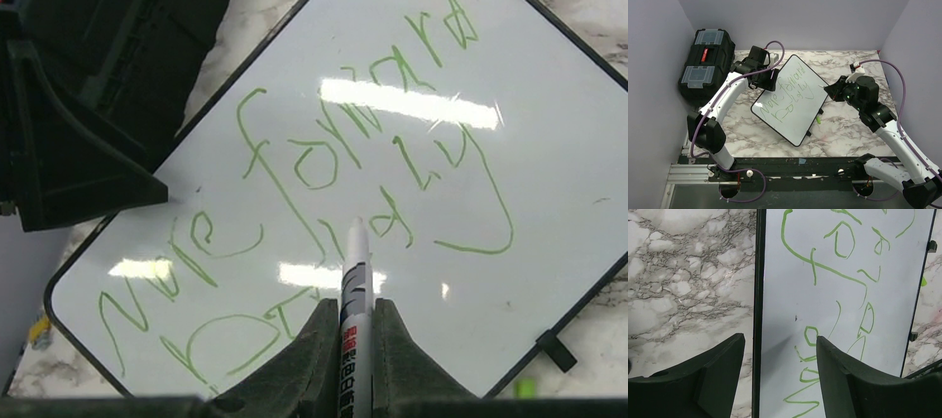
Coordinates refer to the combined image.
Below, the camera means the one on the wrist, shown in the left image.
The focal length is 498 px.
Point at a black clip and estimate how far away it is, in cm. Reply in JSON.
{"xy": [552, 350], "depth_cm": 34.5}
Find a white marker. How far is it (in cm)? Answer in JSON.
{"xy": [354, 269], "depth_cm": 15.9}
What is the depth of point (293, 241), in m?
0.37
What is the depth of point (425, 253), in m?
0.37
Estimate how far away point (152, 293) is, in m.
0.39
